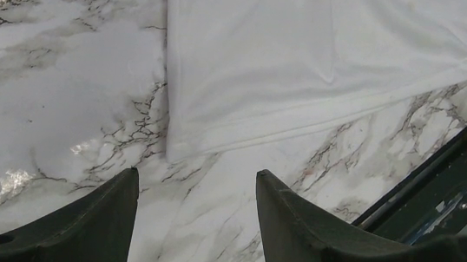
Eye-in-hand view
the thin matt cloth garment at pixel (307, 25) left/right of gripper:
Right
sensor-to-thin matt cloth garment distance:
24.6 cm
